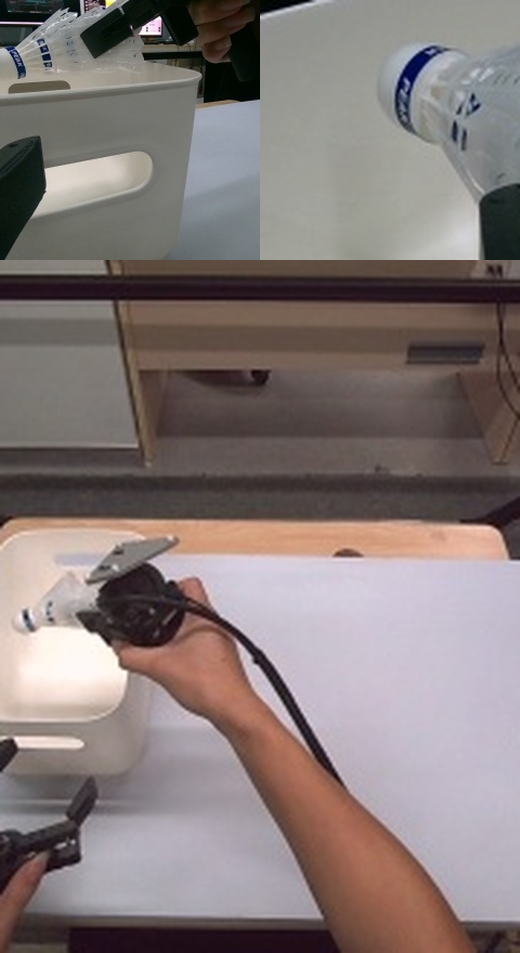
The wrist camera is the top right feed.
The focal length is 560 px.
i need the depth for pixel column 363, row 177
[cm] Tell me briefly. Looks like 25.5 centimetres.
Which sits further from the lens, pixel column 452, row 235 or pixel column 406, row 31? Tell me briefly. Pixel column 452, row 235 sits farther back.
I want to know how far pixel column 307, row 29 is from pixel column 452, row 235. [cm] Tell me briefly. Close to 13.7 centimetres.
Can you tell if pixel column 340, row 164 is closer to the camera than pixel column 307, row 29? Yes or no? No.
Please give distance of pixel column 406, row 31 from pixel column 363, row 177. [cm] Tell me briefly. That's roughly 7.1 centimetres.
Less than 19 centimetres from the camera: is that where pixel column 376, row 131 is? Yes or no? No.
